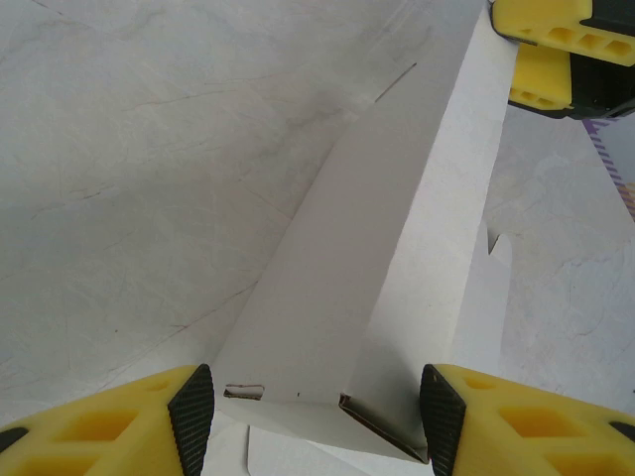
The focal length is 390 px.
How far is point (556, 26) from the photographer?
16.2cm

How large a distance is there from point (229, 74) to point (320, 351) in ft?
0.690

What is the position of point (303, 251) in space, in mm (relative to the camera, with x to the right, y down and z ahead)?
(-4, 6, 188)

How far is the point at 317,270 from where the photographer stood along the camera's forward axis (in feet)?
0.511

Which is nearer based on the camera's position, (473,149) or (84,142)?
(473,149)

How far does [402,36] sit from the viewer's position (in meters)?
0.373

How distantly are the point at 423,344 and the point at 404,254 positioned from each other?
26 mm

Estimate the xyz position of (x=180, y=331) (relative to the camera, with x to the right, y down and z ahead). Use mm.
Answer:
(-65, 46, 192)

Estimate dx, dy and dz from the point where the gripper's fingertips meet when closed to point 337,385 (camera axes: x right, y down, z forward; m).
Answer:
(0.005, 0.000, 0.002)

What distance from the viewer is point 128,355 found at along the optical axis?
178mm

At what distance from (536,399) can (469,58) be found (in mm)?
139

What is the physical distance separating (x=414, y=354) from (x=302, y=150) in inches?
7.53

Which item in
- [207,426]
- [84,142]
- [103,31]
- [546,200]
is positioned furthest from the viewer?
[546,200]

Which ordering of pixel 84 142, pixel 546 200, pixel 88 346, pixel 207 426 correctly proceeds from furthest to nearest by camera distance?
pixel 546 200
pixel 84 142
pixel 88 346
pixel 207 426

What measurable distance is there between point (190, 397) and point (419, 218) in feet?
0.265

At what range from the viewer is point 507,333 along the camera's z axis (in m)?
0.311

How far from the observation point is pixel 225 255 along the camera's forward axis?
0.217 metres

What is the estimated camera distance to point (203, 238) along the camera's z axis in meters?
0.213

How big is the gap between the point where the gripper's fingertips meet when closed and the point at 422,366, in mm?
30

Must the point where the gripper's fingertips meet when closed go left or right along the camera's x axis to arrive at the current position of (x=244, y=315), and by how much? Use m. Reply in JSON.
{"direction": "left", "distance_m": 0.036}

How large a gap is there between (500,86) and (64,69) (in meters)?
0.217

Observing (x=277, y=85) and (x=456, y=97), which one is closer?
(x=456, y=97)

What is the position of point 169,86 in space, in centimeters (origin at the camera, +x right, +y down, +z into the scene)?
(-8.6, -9.1, 23.2)

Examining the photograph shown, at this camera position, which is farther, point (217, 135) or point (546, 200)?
point (546, 200)

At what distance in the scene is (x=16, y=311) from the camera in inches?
6.42

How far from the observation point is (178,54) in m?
0.243

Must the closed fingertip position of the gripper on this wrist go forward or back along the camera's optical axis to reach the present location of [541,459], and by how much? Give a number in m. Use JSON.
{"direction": "back", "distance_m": 0.037}
